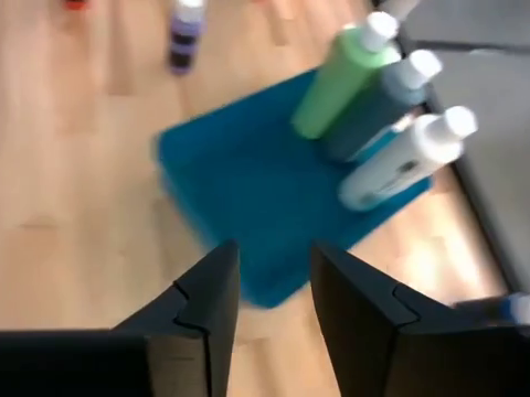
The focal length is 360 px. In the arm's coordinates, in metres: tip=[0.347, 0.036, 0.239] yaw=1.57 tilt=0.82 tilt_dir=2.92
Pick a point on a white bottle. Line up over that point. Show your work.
White bottle: pixel (424, 148)
Going straight down, the gripper lands at: (197, 325)
Gap right in the image ~ 0.174 m
Gap up in the image ~ 0.138 m
Image right, in the arm's axes = (cos(yaw), sin(yaw)) = (cos(1.57), sin(1.57)) = (0.001, 1.000)
Image up, in the arm's axes = (-sin(yaw), cos(yaw)) = (-1.000, 0.001)
Move = gap right * image right + gap up * image up = 0.174 * (0.001, 1.000) + 0.138 * (-1.000, 0.001) = (-0.138, 0.174) m
New position = tip + move = (0.347, 0.036) + (-0.138, 0.174) = (0.209, 0.210) m
Distance to move = sqrt((-0.138)**2 + 0.174**2) = 0.222 m
Lined up already (within 0.02 m)? 0.222 >= 0.02, so no
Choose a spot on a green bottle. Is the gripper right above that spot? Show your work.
Green bottle: pixel (363, 51)
Going straight down, the gripper lands at: (197, 325)
Gap right in the image ~ 0.126 m
Gap up in the image ~ 0.232 m
Image right, in the arm's axes = (cos(yaw), sin(yaw)) = (cos(1.57), sin(1.57)) = (0.001, 1.000)
Image up, in the arm's axes = (-sin(yaw), cos(yaw)) = (-1.000, 0.001)
Move = gap right * image right + gap up * image up = 0.126 * (0.001, 1.000) + 0.232 * (-1.000, 0.001) = (-0.232, 0.126) m
New position = tip + move = (0.347, 0.036) + (-0.232, 0.126) = (0.115, 0.162) m
Distance to move = sqrt((-0.232)**2 + 0.126**2) = 0.264 m
Lined up (within 0.02 m)? 0.264 >= 0.02, so no
